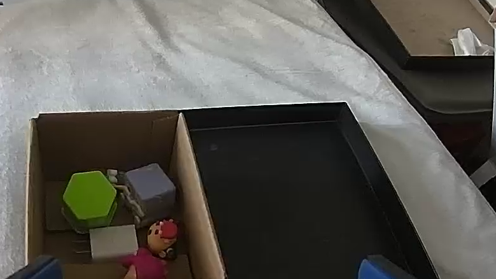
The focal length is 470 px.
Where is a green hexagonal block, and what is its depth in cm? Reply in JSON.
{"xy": [88, 198], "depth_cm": 42.0}
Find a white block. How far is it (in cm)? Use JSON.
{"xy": [114, 243], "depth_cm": 43.4}
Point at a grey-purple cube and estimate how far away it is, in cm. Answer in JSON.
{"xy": [152, 186], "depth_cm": 45.3}
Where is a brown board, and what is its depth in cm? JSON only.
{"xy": [416, 9], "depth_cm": 91.9}
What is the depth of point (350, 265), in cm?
47.4
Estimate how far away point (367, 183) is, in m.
0.563
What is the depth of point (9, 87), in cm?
63.2
